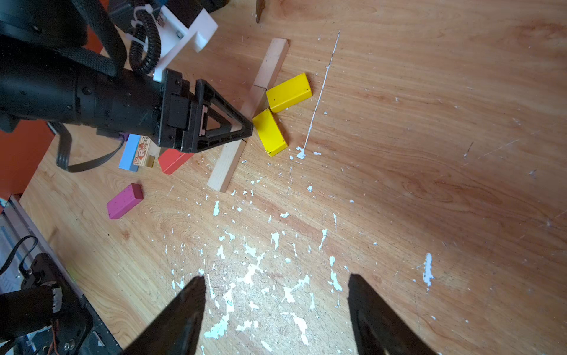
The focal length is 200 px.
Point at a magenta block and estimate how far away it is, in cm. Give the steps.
Location: (130, 196)
Opposite edges: (108, 214), (141, 188)
Span in the image = sqrt((141 - 108)^2 + (214 - 188)^2) = 42 px
True span: about 6.7 cm
Depth = focal length * true span / span in the image = 200 * 6.7 / 42 = 31.9 cm
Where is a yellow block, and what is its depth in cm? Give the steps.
Location: (292, 91)
Opposite edges: (268, 103), (308, 84)
Span in the image = sqrt((308 - 268)^2 + (103 - 84)^2) = 44 px
True span: about 5.9 cm
Depth = focal length * true span / span in the image = 200 * 5.9 / 44 = 26.8 cm
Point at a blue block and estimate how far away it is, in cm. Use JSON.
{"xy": [127, 160], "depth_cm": 34.9}
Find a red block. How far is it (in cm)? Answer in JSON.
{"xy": [172, 159], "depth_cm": 31.3}
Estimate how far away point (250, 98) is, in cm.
29.5
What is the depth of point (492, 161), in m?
0.198
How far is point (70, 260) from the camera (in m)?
0.358
